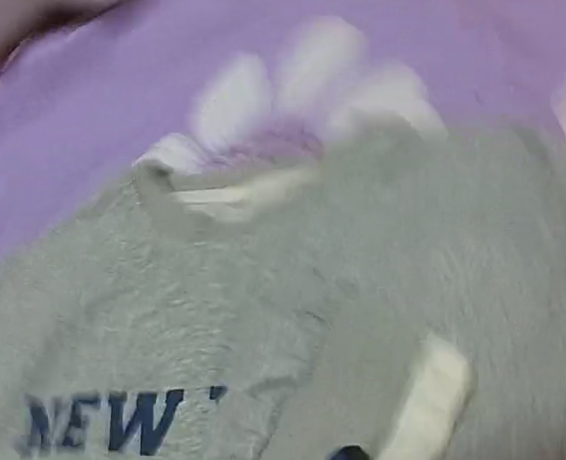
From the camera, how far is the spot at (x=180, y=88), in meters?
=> 0.430
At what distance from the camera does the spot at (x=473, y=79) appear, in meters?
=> 0.332
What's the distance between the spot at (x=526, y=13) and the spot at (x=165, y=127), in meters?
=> 0.296
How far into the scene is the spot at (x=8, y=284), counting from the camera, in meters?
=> 0.370
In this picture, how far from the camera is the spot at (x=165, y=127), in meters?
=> 0.417
